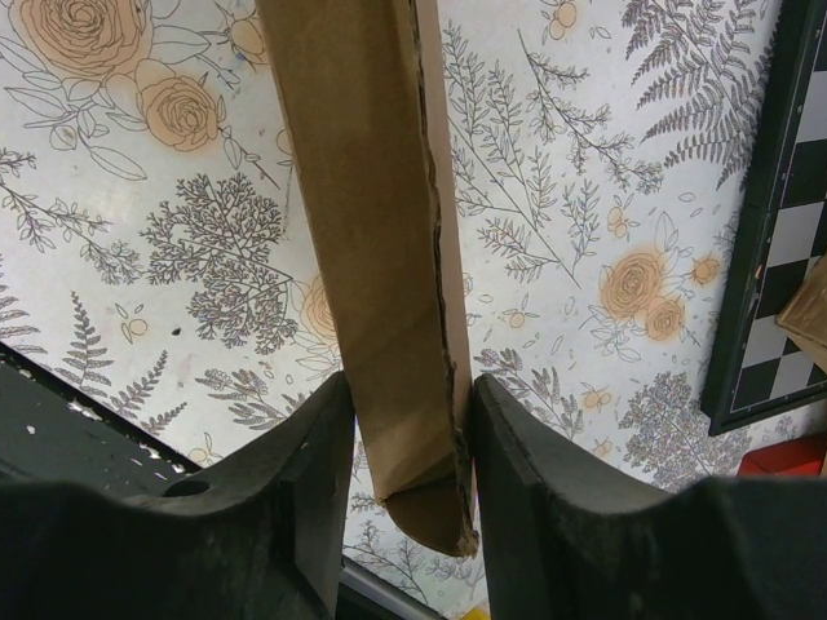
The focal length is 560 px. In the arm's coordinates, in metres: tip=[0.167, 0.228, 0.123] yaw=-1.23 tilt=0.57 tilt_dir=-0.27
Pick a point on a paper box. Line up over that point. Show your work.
Paper box: pixel (355, 51)
Where the gripper would land: (413, 385)
Offset right in the image: about -0.015 m
Offset up in the image: about 0.081 m
Image right, in the arm's axes = (cos(yaw), sin(yaw)) = (cos(-1.23), sin(-1.23)) = (0.334, -0.942)
Image up, in the arm's axes = (-sin(yaw), cos(yaw)) = (0.942, 0.334)
Move = offset right * image right + offset up * image up = -0.015 * (0.334, -0.942) + 0.081 * (0.942, 0.334) = (0.071, 0.041) m
New position = tip + move = (0.167, 0.228) + (0.071, 0.041) = (0.238, 0.269) m
Distance to move = sqrt(0.071^2 + 0.041^2) = 0.082 m
Lined up before moving (within 0.02 m)? 0.082 >= 0.02, so no
